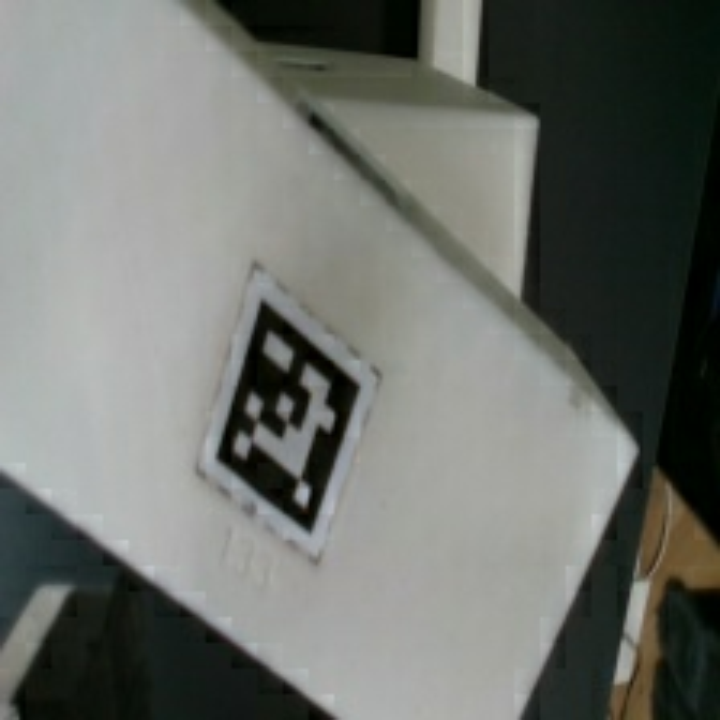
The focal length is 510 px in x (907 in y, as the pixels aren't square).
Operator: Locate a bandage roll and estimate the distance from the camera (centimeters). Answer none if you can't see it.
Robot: none
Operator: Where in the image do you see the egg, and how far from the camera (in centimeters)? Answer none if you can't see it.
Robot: none
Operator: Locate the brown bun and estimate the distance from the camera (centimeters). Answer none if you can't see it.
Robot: none
Operator: Locate a tilted white panel and estimate the distance from the camera (centimeters). Answer none if you can't see it.
Robot: (387, 323), 9.0 cm
